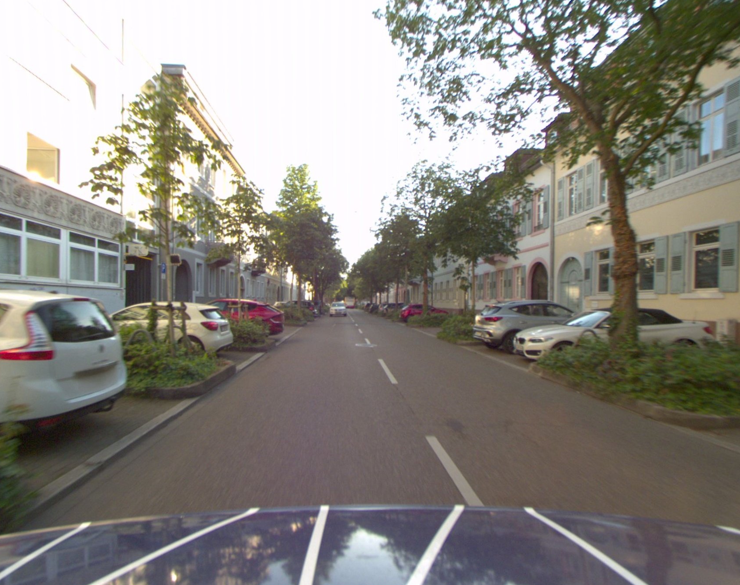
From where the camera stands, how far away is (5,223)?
10071mm

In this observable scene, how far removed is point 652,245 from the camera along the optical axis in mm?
16051

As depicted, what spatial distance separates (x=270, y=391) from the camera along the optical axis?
730cm

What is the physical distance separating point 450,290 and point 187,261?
27112mm

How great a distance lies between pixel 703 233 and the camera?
13.8 meters

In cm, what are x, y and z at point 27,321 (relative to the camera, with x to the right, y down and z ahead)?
(-328, 28, 343)

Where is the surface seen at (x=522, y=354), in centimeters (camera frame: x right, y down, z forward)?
(390, 165, 1089)

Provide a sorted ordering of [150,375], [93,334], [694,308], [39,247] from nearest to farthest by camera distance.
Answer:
1. [93,334]
2. [150,375]
3. [39,247]
4. [694,308]

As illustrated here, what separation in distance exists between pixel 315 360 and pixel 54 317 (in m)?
7.50

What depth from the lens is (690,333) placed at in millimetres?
10323

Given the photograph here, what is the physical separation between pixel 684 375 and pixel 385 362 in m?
5.99

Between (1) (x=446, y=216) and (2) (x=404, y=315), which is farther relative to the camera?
(2) (x=404, y=315)

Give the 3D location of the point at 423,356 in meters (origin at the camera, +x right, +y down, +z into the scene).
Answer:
(1.53, 1.94, 12.19)

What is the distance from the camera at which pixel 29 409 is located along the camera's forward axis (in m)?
3.25

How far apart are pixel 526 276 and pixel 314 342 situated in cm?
1528

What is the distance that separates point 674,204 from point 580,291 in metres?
6.19

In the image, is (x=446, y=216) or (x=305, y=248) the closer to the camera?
(x=446, y=216)

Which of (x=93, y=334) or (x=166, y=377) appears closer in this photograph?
(x=93, y=334)

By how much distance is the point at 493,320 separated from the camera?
12799 mm

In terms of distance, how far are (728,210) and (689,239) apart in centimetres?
144

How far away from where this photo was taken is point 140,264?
19268 mm

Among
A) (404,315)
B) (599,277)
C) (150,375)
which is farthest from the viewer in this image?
(404,315)

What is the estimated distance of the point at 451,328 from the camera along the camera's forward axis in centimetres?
1737
